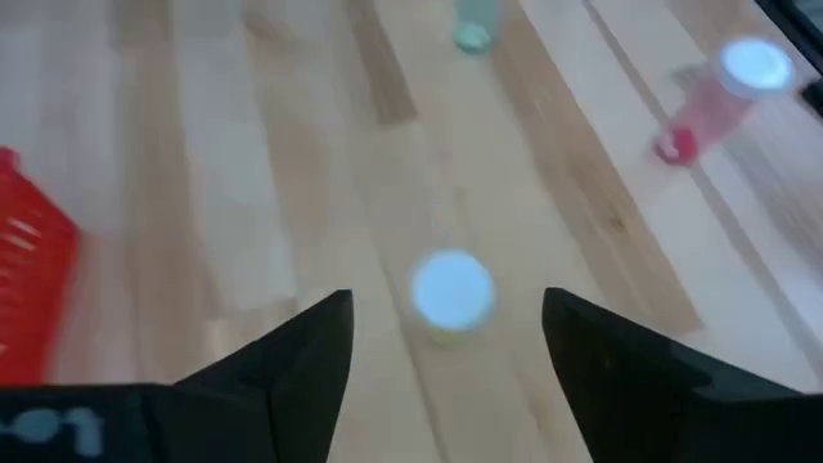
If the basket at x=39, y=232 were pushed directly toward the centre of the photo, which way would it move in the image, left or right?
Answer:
Right
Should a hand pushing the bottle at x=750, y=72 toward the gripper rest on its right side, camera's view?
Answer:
Yes
